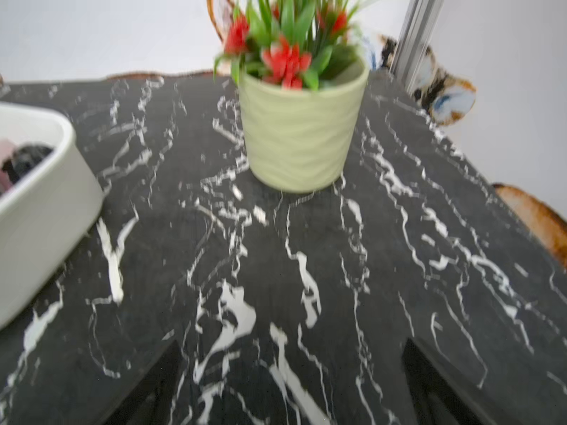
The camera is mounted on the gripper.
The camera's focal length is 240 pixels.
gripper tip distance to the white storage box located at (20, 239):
17.8 cm
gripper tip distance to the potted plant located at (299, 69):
15.2 cm
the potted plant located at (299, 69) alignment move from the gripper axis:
right by 0.2 cm, then up by 9.7 cm
